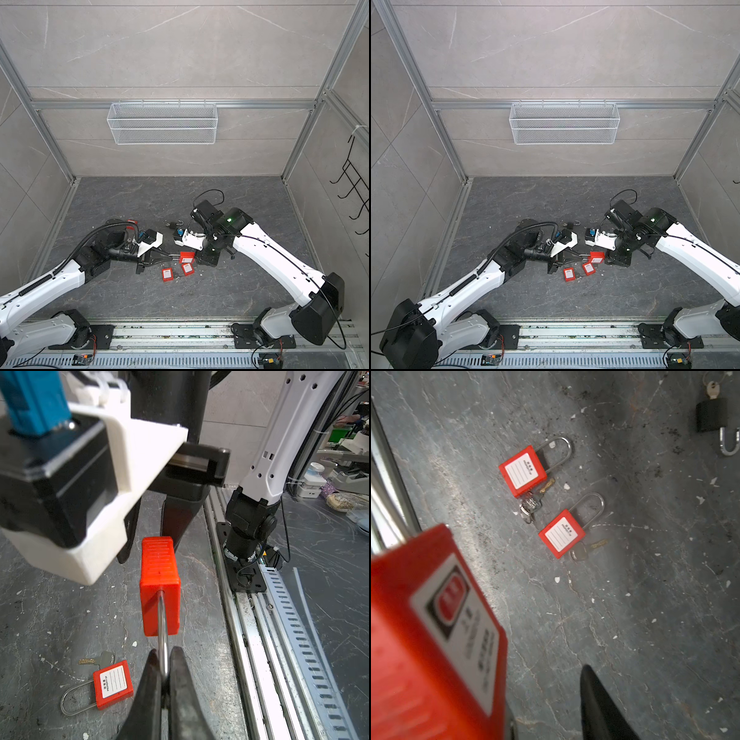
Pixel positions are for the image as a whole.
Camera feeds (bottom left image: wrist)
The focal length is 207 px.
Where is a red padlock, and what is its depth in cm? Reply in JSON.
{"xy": [159, 582], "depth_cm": 10.3}
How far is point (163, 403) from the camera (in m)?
0.111
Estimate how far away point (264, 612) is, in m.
0.376
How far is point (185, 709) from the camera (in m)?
0.065
